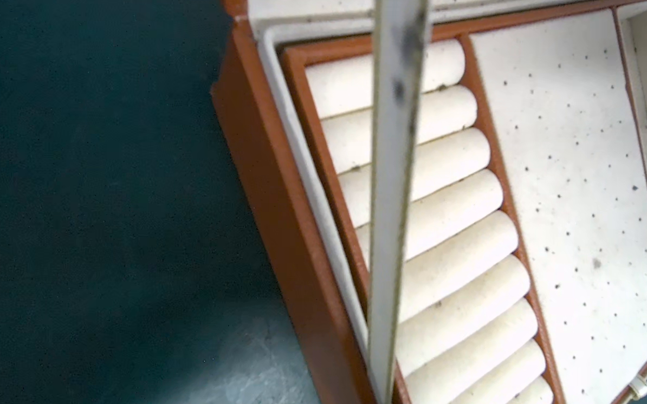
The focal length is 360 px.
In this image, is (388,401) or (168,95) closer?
(388,401)

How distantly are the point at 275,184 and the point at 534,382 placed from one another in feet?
0.365

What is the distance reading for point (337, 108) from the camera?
9.7 cm

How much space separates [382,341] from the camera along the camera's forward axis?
78 millimetres

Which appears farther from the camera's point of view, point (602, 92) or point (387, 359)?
point (602, 92)

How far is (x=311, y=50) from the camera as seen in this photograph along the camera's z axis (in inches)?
3.68

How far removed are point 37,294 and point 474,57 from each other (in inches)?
5.92

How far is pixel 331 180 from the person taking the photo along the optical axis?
91mm

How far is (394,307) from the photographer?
0.233 ft

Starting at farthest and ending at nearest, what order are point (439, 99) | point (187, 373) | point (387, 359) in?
point (187, 373) → point (439, 99) → point (387, 359)

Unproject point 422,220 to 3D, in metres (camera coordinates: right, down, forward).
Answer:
(0.030, 0.005, 0.106)

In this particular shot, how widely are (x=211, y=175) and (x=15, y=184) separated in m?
0.051

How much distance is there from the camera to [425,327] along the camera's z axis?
0.102m

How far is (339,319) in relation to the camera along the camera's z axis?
0.090 meters

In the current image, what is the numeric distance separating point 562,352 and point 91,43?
0.190 metres

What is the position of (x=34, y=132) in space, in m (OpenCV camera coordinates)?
(-0.083, -0.018, 0.129)

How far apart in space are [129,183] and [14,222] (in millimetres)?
30

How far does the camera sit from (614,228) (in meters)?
0.138

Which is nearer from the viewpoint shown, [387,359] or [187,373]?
[387,359]

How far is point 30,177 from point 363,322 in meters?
0.107

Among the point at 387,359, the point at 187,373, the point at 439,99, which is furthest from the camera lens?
the point at 187,373

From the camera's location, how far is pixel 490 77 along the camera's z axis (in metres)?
0.116

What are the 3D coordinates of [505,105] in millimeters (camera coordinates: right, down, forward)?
(62, -31, 118)
